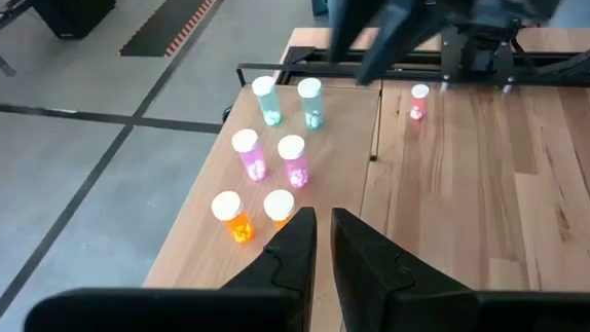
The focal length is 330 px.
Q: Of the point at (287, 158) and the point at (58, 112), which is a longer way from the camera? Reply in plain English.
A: The point at (58, 112), by depth.
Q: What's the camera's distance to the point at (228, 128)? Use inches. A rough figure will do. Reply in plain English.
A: Maybe 17 in.
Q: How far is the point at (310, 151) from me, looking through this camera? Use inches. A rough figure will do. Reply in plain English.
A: Around 15 in.
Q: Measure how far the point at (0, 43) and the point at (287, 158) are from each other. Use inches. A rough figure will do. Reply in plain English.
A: ~146 in
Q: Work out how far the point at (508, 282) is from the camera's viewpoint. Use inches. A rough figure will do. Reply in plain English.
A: The point at (508, 282) sits about 16 in away.
